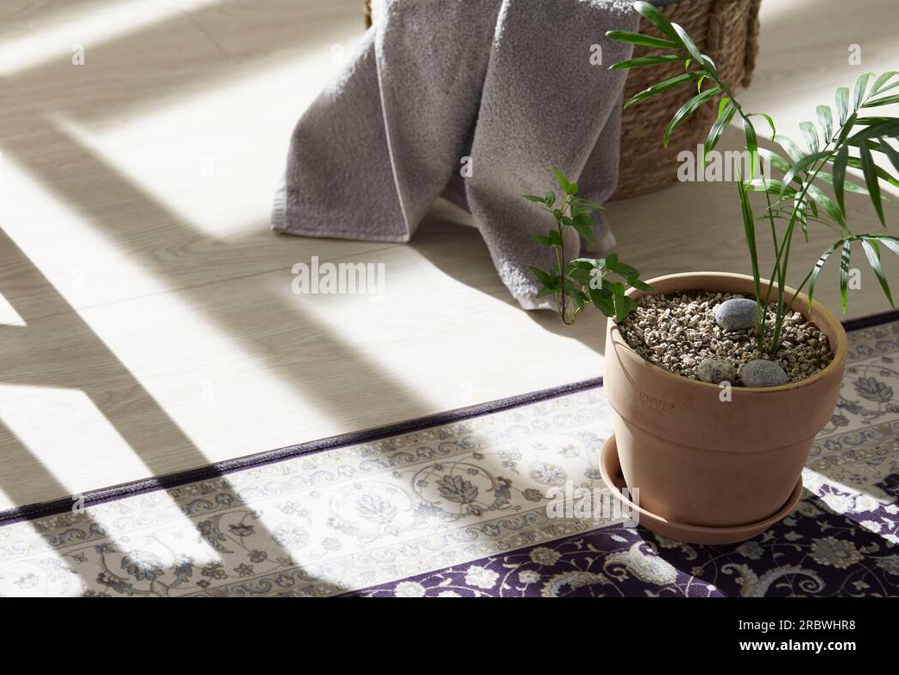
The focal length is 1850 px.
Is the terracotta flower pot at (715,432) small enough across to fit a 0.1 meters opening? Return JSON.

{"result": false}

